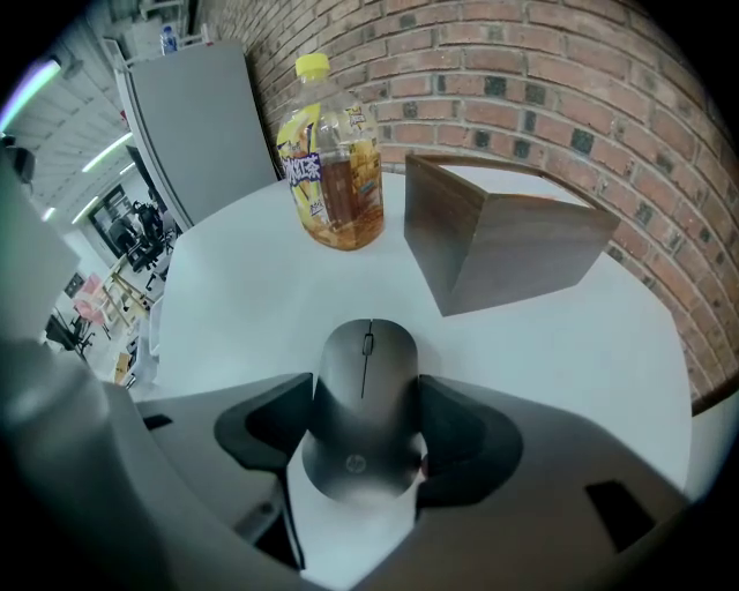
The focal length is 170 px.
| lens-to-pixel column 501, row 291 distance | 12.1 centimeters. |
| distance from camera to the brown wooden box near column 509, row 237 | 8.1 centimeters. |
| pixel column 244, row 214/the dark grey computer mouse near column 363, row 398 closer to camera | The dark grey computer mouse near column 363, row 398. |
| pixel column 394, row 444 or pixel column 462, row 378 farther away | Pixel column 462, row 378. |
